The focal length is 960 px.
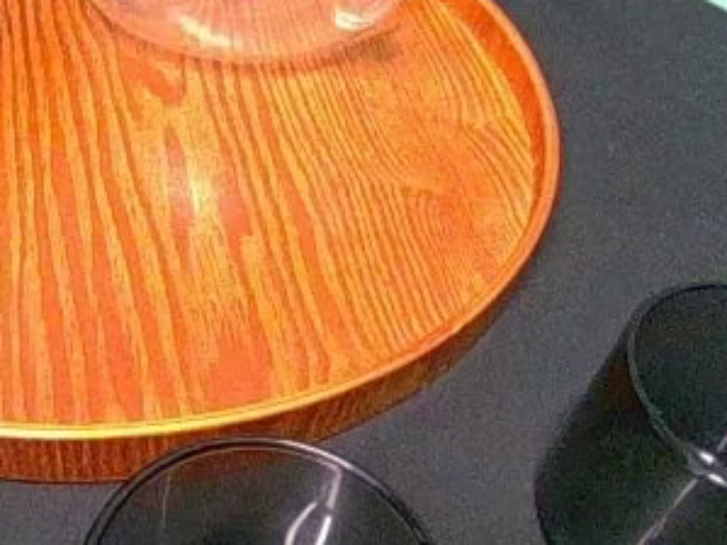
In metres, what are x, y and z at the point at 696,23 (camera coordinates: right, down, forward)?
(0.146, -0.110, 0.455)

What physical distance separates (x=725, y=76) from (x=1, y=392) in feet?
1.068

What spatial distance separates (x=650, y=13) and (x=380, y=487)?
337 mm

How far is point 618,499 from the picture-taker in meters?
0.221

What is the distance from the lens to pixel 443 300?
0.296m

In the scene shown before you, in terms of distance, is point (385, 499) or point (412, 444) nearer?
point (385, 499)

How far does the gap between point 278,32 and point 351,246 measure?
0.093 metres

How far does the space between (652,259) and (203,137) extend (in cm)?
15.7

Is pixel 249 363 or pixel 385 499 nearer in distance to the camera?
pixel 385 499

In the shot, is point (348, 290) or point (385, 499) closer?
point (385, 499)

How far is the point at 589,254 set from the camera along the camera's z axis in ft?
1.081

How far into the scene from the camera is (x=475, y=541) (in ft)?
0.795

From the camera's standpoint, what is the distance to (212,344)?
0.268 meters

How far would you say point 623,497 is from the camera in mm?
220

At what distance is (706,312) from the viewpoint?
9.65 inches

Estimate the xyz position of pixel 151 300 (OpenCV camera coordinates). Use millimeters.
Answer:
(-62, 8, 275)

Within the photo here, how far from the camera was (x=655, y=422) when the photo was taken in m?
0.207
